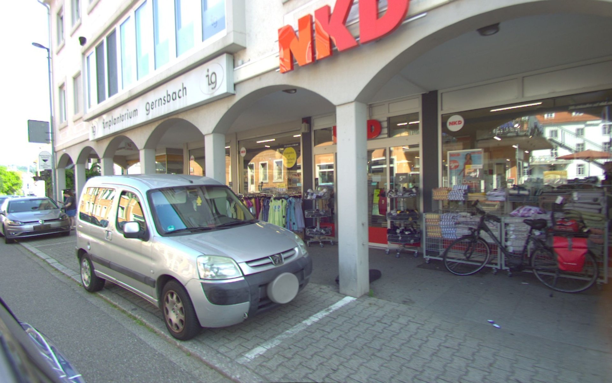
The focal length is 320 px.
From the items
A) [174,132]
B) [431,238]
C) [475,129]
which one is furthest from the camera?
[174,132]

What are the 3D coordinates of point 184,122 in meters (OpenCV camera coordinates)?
(-3.27, -1.84, 8.88)

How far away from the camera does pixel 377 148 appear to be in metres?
7.29

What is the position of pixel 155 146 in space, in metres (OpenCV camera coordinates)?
(-3.93, -1.13, 8.55)

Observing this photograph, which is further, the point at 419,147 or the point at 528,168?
the point at 419,147

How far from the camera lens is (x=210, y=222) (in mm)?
5206

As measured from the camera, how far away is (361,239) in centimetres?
761

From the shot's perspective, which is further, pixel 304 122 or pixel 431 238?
pixel 304 122

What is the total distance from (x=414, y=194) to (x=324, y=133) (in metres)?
4.19

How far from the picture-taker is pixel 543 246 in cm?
414

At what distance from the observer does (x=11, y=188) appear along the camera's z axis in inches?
3109

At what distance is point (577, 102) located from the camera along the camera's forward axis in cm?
570

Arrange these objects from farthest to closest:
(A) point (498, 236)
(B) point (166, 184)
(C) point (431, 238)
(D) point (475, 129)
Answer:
(D) point (475, 129)
(C) point (431, 238)
(A) point (498, 236)
(B) point (166, 184)

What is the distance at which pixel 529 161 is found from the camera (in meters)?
5.39

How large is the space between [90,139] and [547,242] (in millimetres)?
13091

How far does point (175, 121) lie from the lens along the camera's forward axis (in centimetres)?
770

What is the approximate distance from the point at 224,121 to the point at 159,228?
245cm

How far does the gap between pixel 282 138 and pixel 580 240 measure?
810 centimetres

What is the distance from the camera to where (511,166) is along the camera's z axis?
549cm

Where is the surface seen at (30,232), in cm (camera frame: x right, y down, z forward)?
(-882, 133, 1037)

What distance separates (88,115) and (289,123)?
22.8 ft

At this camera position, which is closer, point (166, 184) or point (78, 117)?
point (166, 184)

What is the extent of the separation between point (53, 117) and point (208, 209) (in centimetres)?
1465
